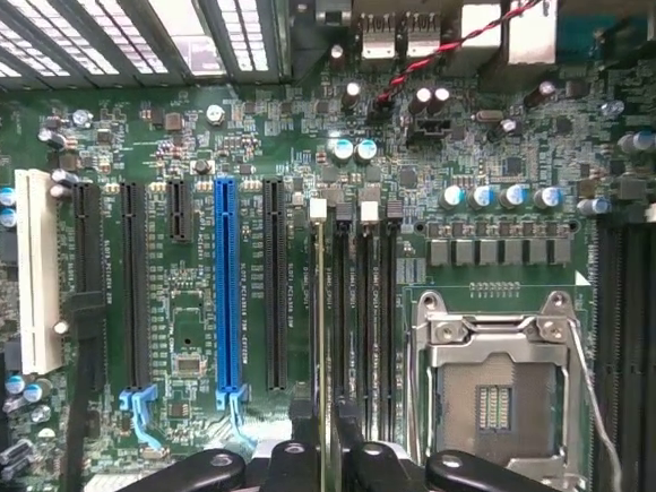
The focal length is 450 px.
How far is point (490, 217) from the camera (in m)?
0.19
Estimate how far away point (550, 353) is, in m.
0.19
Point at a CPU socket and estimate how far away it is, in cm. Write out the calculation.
Position in the image: (495, 396)
Edges: (411, 393), (583, 393)
Apparent size = 583 - 411 = 172 px
True size: about 7.5 cm
Distance = focal length * true size / apparent size = 450 * 7.5 / 172 = 19.6 cm
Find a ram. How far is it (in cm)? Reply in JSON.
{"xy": [321, 329], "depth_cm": 18.6}
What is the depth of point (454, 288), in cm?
19.4
